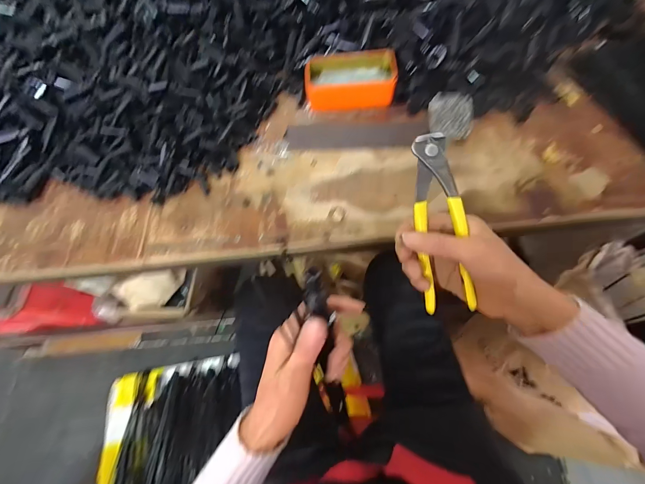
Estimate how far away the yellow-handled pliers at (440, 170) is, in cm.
27.4
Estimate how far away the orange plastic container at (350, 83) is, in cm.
50.2
